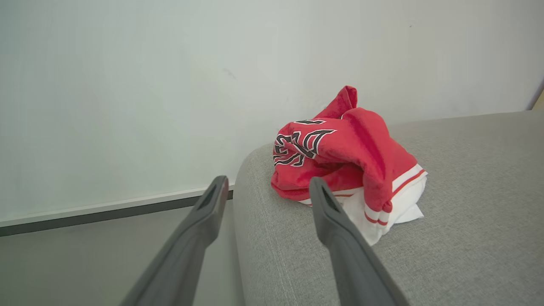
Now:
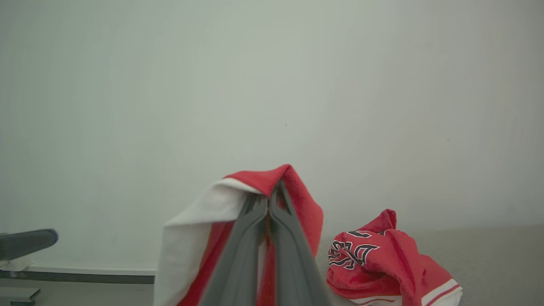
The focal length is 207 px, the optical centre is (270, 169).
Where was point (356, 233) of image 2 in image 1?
[306, 122]
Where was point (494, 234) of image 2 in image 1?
[452, 121]
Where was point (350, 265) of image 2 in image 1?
[299, 161]
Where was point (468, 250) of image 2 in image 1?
[427, 137]
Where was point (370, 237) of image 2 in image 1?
[324, 123]
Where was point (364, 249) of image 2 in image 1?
[316, 135]
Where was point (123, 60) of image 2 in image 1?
out of view
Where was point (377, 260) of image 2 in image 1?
[333, 145]
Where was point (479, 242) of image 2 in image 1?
[438, 128]
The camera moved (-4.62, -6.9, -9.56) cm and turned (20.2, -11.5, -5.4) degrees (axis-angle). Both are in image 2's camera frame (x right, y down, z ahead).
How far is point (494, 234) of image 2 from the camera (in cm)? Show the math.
Match in image 1: (452, 121)
Lens distortion: too large to triangulate
Estimated depth ~ 41.0 cm
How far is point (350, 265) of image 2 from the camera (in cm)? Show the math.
Match in image 1: (299, 161)
Lens distortion: small
With the camera's turn undone = (299, 161) rotated by (-20.2, 11.5, 5.4) degrees = (343, 243)
Shift in y = 243 - 265 = -22 px
Pixels from centre = 243 - 169 = 74 px
Depth = (focal length * move down - pixels from centre * move ahead) / shift = (207 * (-6.9) - 74 * (-9.56)) / (-22) = (-1428.3 - (-707.44)) / (-22) = -720.86 / (-22) = 32.8 cm
